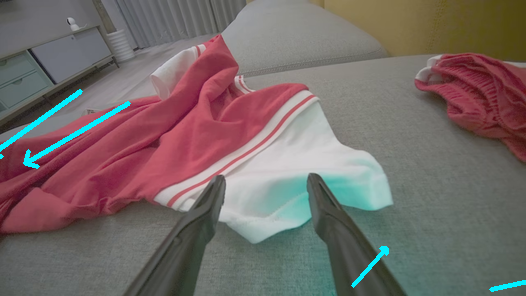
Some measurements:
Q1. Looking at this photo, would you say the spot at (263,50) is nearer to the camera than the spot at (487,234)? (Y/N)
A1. N

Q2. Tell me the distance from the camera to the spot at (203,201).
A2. About 0.089 metres

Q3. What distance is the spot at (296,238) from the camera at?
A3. About 0.123 metres

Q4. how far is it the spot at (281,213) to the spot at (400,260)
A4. About 0.068 metres

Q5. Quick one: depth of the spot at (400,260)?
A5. About 0.106 metres

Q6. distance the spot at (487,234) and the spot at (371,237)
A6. About 0.063 metres

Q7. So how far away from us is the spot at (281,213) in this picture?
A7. About 0.128 metres

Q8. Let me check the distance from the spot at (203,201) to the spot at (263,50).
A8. About 0.549 metres

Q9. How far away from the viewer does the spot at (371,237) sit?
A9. About 0.116 metres

